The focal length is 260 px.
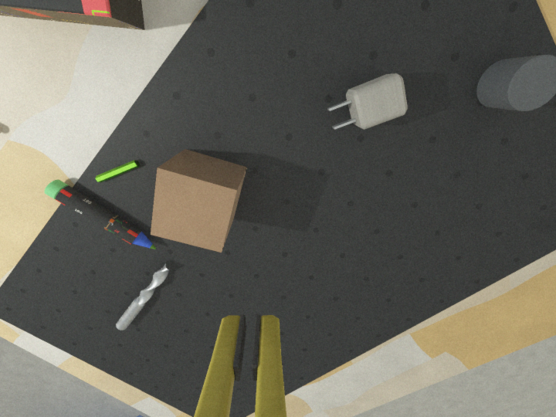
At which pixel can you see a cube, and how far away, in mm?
[196, 199], 167 mm

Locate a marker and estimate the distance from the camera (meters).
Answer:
[96, 213], 0.215 meters

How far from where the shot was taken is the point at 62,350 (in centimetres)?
31.2

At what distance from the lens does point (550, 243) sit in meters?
0.23

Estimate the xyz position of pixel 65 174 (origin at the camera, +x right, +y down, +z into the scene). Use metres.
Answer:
(-0.178, -0.028, 0.217)

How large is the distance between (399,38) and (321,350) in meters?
0.31

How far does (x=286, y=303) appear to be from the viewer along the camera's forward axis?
273 mm

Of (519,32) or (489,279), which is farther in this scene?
(489,279)

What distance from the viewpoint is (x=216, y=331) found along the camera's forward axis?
11.56 inches

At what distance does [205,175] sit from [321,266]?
0.14 meters

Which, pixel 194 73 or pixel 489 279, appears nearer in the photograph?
pixel 194 73

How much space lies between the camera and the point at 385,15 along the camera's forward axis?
164mm

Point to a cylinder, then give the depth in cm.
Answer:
(518, 83), 15.3 cm

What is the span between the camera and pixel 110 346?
1.009ft

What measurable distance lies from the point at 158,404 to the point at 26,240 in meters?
0.28

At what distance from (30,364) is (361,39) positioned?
232.8 cm

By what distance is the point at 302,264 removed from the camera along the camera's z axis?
250 millimetres

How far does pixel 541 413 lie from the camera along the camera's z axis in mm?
1693

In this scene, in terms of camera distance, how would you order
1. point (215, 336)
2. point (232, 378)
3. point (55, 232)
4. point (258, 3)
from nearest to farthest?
point (232, 378) < point (258, 3) < point (55, 232) < point (215, 336)

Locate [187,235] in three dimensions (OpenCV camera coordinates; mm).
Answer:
(-63, 19, 179)

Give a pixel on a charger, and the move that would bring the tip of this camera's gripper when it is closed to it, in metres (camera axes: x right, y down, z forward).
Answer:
(374, 102), offset (0.070, -0.109, 0.062)
